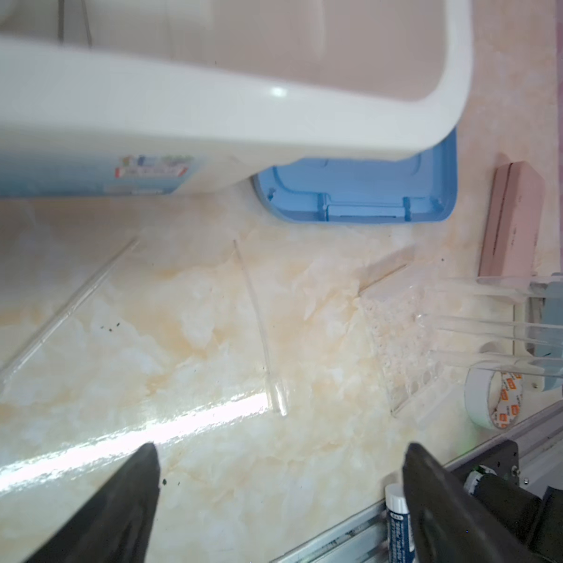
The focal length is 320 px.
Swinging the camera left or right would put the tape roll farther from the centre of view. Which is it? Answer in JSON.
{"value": "left"}
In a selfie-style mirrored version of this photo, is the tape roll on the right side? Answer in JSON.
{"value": "no"}
